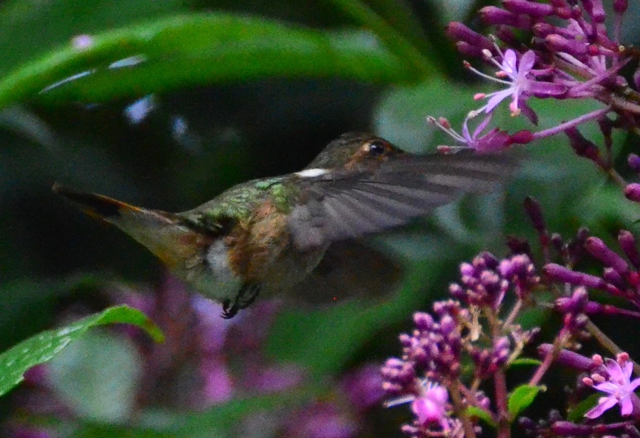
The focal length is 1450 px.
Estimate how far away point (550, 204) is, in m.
0.300
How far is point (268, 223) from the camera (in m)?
0.274
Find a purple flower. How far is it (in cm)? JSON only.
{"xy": [516, 82], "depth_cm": 22.1}
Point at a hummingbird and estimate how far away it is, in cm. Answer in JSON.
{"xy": [295, 216], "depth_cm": 26.3}
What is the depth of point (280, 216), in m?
0.272
